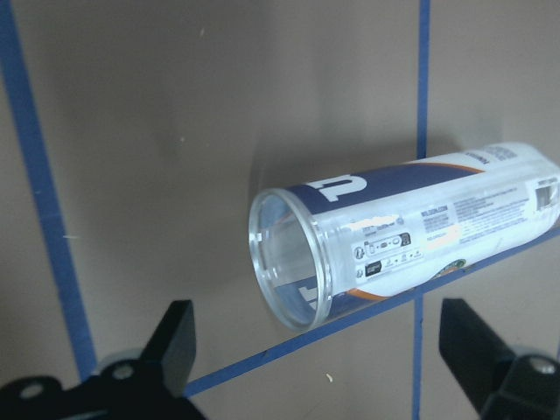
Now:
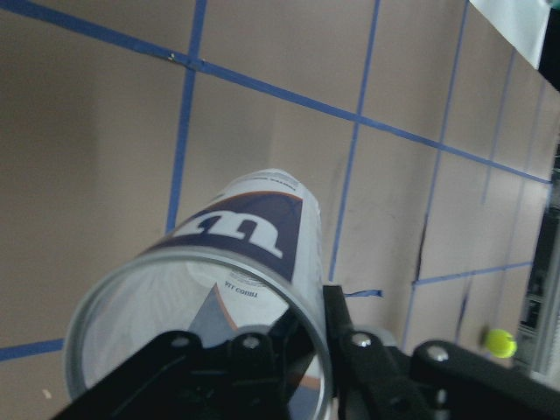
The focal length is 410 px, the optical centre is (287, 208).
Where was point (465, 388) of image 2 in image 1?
on the gripper
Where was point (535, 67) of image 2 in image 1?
out of view
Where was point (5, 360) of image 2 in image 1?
[300, 350]
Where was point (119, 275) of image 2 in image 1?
moved
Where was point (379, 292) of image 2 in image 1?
out of view
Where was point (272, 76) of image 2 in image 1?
out of view
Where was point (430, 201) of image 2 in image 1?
out of view
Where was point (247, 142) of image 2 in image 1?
[489, 49]
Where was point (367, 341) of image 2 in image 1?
on the gripper
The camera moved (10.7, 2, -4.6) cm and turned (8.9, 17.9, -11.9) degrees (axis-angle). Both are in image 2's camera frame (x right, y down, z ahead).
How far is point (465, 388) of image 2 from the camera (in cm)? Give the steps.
Same point in image 1: it moves with the camera, so can't triangulate
Estimated depth ≈ 9.4 cm
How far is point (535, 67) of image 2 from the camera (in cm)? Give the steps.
Same point in image 1: out of view, so can't triangulate
Estimated depth ≈ 91.8 cm
